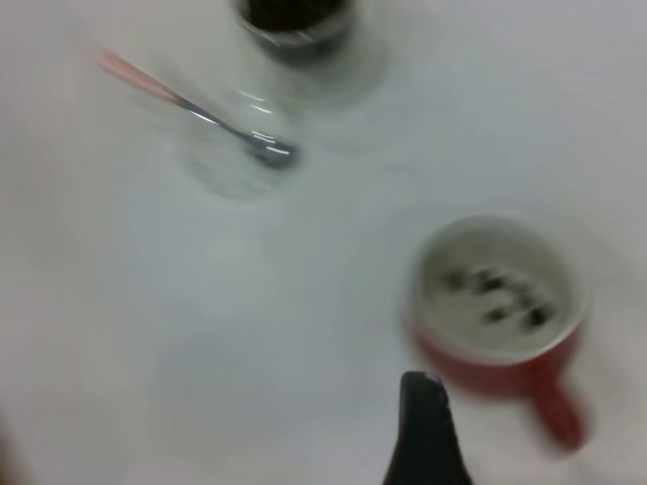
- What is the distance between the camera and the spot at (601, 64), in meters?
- Maybe 0.420 meters.
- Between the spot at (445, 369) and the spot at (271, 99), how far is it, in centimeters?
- ~24.2 centimeters
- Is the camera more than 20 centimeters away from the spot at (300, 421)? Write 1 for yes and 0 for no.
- 1
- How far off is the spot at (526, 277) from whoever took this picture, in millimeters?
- Depth: 358 millimeters.
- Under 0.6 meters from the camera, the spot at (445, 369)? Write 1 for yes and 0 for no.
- 1
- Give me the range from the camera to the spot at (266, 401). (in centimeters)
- 37.9 centimeters, roughly.
